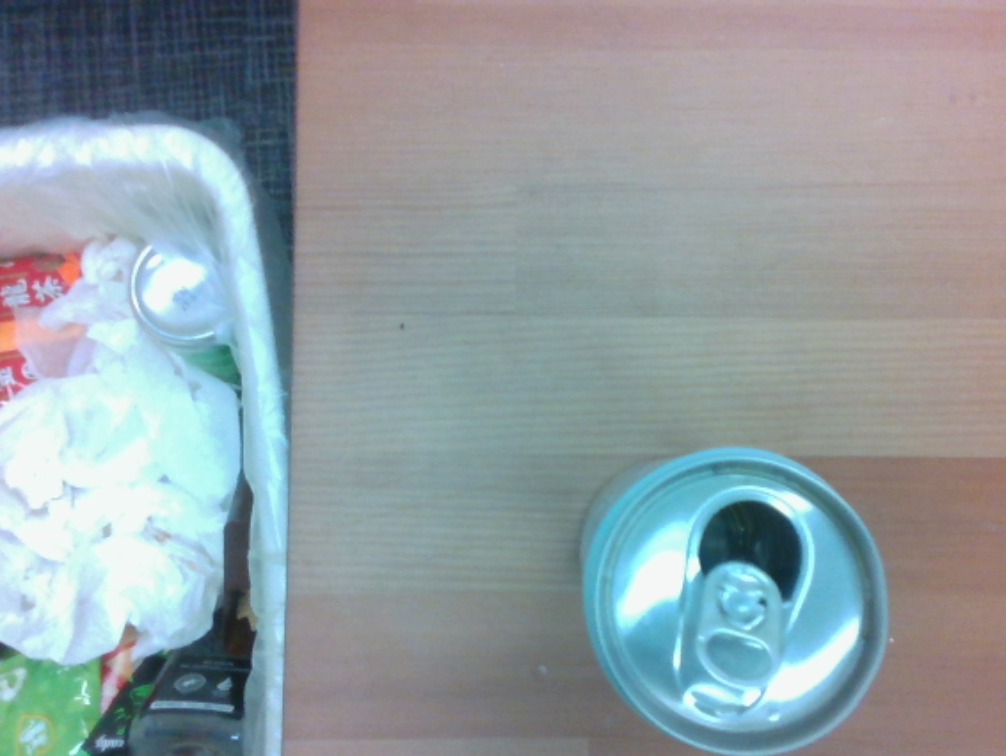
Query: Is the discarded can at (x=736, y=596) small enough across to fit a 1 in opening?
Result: no
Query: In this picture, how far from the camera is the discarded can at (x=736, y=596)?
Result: From where the picture was taken, the discarded can at (x=736, y=596) is about 7.7 in away.
